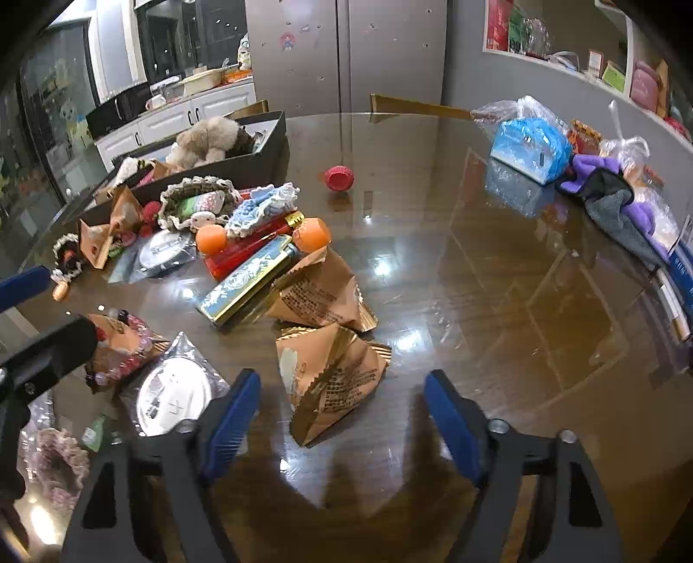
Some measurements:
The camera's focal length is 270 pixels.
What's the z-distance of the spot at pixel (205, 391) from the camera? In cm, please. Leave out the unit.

11.8

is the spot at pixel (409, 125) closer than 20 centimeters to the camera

nope

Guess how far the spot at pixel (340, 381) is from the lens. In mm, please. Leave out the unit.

98

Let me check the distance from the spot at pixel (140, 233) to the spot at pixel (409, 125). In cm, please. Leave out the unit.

44.5

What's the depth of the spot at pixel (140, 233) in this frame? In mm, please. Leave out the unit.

204

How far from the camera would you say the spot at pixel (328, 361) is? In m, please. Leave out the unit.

0.093

